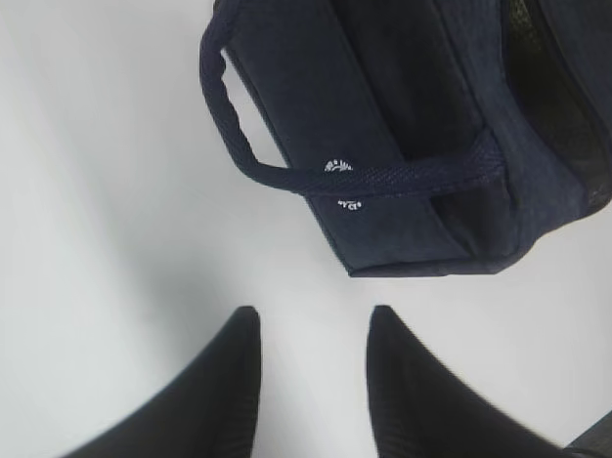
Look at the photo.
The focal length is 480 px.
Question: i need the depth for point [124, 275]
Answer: 32.7 cm.

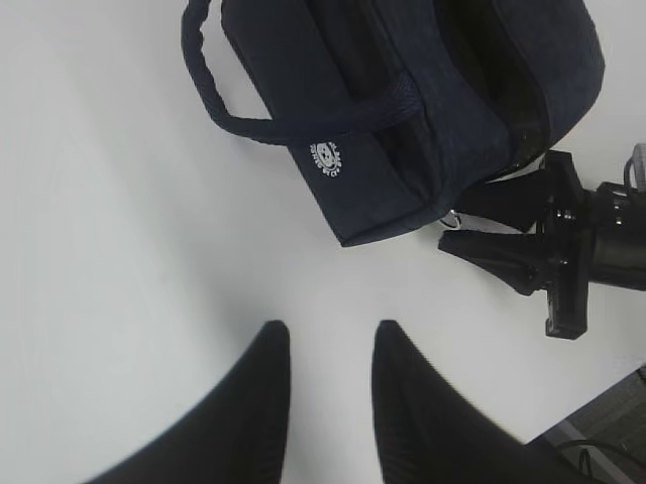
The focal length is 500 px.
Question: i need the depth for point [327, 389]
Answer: 39.9 cm.

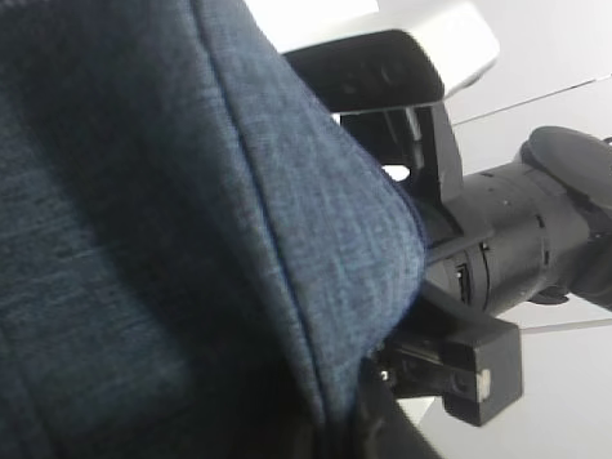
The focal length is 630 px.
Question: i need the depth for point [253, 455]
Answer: 8.6 cm.

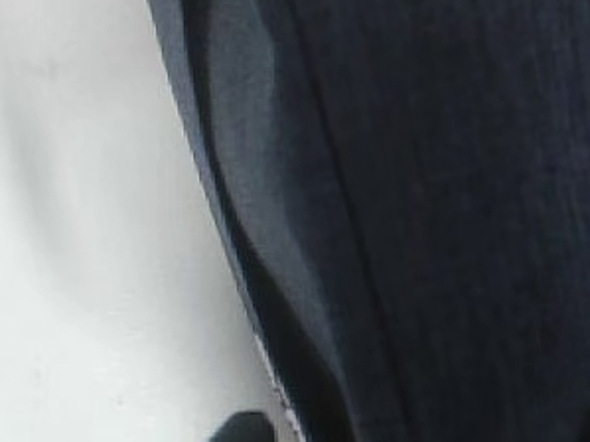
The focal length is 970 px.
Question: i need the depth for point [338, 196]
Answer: 11.3 cm.

